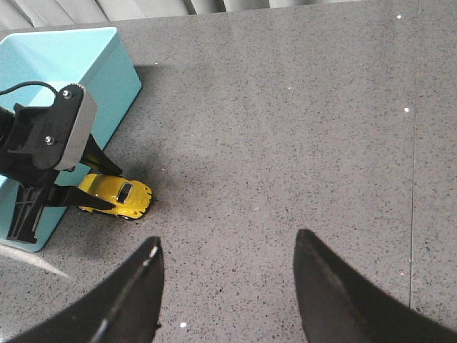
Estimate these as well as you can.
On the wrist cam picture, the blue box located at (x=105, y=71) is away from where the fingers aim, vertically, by 1.9cm up.
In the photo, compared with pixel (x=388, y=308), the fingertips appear higher.
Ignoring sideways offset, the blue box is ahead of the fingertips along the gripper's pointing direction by 40.1cm.
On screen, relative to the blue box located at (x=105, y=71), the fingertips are lower.
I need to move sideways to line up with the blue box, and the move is 17.3cm to the left.
